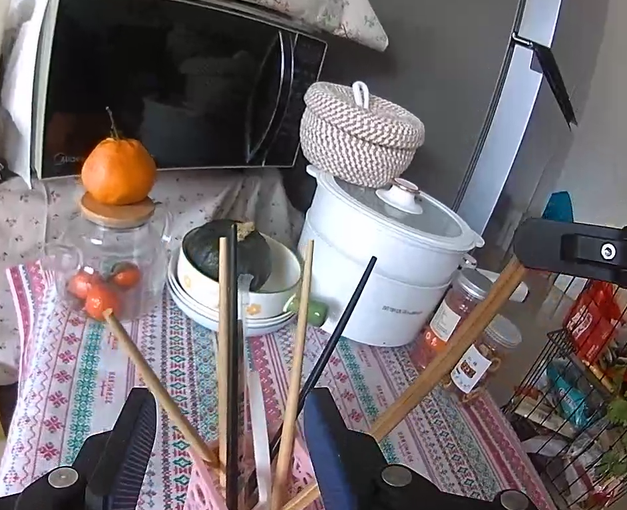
the spot at [440, 60] observed depth:
71.2cm
closest between the spot at [560, 204] and the spot at [536, 374]:
the spot at [536, 374]
closer one (the spot at [436, 450], the spot at [237, 150]):
the spot at [436, 450]
the spot at [528, 81] depth estimate:
61.0cm
